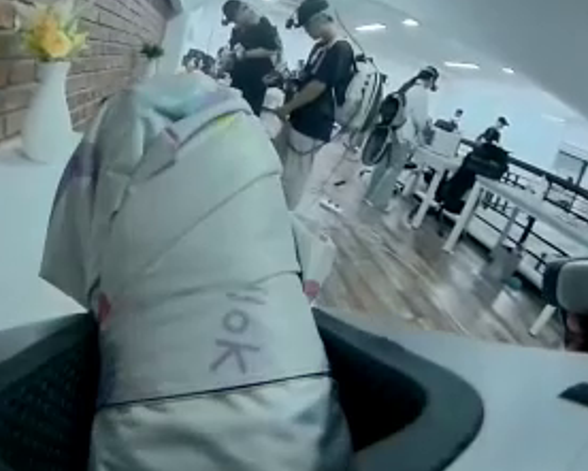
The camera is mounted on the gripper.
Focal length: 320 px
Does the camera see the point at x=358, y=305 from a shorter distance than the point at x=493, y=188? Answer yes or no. Yes
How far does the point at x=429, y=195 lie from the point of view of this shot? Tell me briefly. I'd say 10.8 feet.
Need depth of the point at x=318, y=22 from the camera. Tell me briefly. About 5.3 feet from the camera.
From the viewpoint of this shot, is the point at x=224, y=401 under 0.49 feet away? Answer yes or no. Yes
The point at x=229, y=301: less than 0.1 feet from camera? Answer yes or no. No
